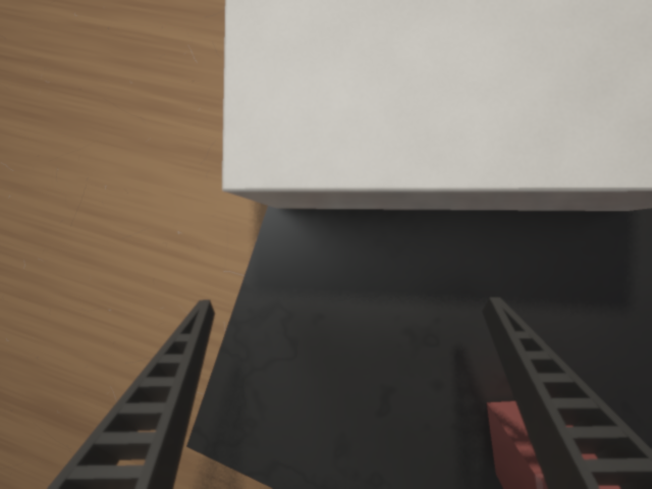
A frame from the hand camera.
Q: So how far away from us is the box near column 439, row 104 in this picture?
A. 10 cm
B. 16 cm
C. 25 cm
A: A.
Q: Which sits in front relative to the camera, the spot at column 15, row 56 or the spot at column 600, row 213?
A. the spot at column 600, row 213
B. the spot at column 15, row 56
A: A.
Q: For the log: distance between the spot at column 603, row 336 and the box near column 439, row 104?
A. 7 cm
B. 47 cm
C. 25 cm
D. 14 cm
A: D.
Q: I want to know how far the spot at column 306, row 80 is from the camera.
A. 11 cm
B. 2 cm
C. 1 cm
D. 5 cm
A: A.
